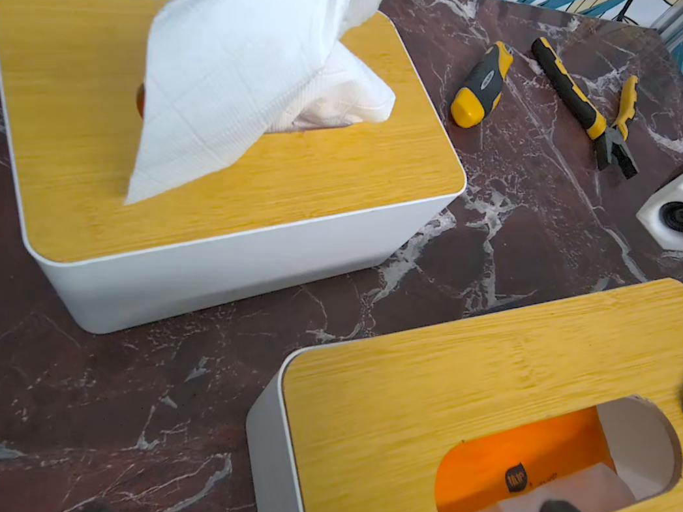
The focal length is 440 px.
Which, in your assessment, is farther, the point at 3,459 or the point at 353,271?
the point at 353,271

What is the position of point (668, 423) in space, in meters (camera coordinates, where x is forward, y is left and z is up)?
(0.192, -0.140, -0.068)

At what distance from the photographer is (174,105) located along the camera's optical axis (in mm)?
132

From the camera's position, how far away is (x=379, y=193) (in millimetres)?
221

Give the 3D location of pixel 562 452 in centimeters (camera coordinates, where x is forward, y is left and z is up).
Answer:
(21.3, -10.7, -9.0)

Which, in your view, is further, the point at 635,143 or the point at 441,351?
the point at 635,143

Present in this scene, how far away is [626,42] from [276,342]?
64.6 cm

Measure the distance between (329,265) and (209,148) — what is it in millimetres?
133

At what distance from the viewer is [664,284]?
223 mm

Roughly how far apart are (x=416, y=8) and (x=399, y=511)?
1.508 feet

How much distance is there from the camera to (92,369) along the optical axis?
0.225 metres

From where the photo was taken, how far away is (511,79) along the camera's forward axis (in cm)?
48.4

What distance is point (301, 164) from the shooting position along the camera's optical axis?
8.26 inches

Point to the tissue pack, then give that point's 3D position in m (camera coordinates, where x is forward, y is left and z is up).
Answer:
(534,458), at (0.206, -0.090, -0.089)

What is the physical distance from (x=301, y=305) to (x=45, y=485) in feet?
0.523

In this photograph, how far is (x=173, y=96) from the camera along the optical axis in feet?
0.429

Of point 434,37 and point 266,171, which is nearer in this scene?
point 266,171

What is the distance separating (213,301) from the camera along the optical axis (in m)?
0.251
